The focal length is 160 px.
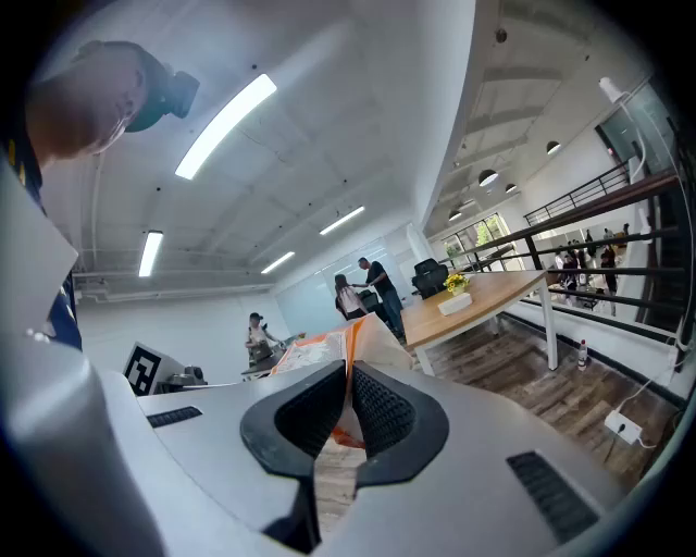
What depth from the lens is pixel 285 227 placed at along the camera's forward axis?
4.31m

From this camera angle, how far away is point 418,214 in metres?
4.04

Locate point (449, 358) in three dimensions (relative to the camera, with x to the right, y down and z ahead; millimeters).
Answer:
(1154, 893, 1629)

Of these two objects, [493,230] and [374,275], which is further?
[493,230]

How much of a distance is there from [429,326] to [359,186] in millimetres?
3895

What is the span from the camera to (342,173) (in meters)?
3.35

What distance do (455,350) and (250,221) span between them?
4.67 m

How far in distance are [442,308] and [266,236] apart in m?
4.77

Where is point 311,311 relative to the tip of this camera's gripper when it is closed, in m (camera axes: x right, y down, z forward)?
(-1.243, 0.951, 5.170)

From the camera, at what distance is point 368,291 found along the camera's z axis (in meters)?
3.74

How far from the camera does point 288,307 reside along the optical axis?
5.60 m

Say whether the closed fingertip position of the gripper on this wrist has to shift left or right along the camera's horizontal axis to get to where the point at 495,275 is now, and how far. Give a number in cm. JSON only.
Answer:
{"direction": "right", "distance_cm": 126.0}

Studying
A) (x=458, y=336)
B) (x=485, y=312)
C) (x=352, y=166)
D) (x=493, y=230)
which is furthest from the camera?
(x=493, y=230)

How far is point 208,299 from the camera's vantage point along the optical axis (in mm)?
3683

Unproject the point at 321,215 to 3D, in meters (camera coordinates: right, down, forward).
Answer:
(-0.779, -1.796, 4.321)

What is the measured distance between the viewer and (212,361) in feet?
10.13

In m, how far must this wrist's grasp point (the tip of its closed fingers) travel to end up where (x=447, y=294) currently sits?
1.67

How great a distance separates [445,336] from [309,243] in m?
4.91

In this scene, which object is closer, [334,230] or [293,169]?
[293,169]

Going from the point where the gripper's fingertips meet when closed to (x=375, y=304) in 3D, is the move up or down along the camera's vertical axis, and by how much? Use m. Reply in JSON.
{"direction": "down", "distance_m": 0.467}

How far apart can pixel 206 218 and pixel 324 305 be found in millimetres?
3891

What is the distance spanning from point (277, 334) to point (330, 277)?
2701 mm

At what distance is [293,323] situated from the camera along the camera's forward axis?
5.59m

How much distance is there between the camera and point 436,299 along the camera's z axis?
149.2 centimetres

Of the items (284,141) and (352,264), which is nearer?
(284,141)

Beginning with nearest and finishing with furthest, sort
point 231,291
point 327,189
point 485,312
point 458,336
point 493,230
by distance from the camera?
1. point 485,312
2. point 458,336
3. point 327,189
4. point 231,291
5. point 493,230

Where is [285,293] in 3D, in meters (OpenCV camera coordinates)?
(-2.277, 0.429, 5.612)
